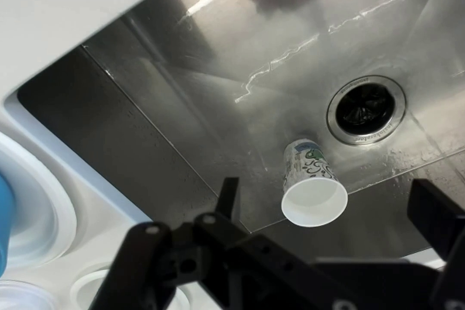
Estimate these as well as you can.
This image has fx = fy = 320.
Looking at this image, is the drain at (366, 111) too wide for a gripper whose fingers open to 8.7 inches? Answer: no
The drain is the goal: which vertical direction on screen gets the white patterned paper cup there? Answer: up
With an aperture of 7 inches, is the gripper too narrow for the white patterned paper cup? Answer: no
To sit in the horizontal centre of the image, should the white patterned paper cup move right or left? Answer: left
